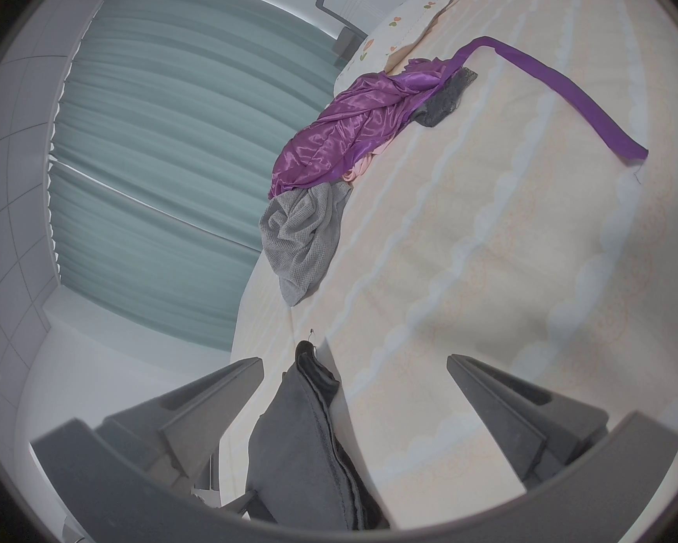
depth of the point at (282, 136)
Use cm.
120.5 cm.
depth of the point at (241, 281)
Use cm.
183.2 cm.
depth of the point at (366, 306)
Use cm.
19.8 cm.
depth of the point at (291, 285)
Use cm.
33.9 cm.
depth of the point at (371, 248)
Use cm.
22.5 cm.
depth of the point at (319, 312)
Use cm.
28.1 cm.
